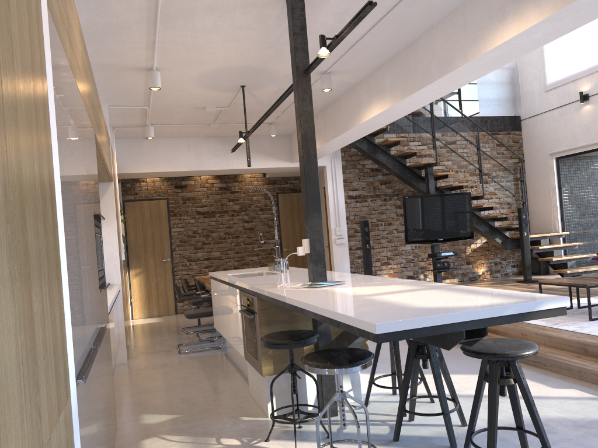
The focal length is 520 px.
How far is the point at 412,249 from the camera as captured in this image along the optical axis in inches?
350

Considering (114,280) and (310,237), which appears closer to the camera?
(310,237)

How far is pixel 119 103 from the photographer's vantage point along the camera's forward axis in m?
5.76

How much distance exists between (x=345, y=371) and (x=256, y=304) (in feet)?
4.32

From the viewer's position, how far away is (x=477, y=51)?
12.3ft

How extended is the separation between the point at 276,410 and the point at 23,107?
256 centimetres

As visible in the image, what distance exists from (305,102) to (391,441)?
220 centimetres

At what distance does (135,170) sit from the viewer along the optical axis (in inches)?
299

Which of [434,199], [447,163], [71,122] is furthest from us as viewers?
[447,163]

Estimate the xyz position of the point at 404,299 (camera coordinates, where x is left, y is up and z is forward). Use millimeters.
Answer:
(-465, -297, 2274)

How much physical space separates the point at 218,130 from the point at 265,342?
5.10 m

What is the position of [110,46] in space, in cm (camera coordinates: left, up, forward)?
(151, 149, 416)

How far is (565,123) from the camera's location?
870cm

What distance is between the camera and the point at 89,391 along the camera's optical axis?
1893 mm

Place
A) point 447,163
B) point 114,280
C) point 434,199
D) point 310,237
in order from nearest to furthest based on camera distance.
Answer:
point 310,237 → point 114,280 → point 434,199 → point 447,163

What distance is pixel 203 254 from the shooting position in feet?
31.5

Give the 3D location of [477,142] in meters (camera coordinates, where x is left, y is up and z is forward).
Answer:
(-2.83, 1.43, 8.22)

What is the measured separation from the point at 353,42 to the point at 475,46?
1.12 meters

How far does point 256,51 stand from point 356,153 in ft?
14.3

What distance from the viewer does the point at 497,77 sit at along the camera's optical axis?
9.47 metres

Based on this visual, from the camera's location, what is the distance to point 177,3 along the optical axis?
351cm

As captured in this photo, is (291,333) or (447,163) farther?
(447,163)
